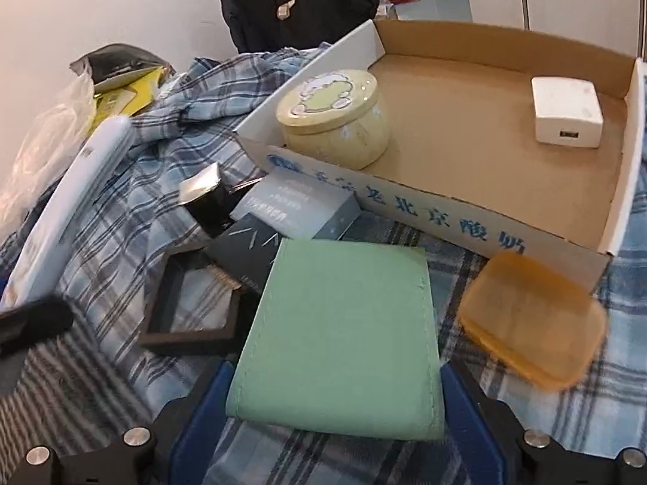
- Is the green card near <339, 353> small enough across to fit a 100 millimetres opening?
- Yes
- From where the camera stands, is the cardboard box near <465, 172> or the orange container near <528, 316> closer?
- The orange container
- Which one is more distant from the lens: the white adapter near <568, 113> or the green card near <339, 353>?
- The white adapter
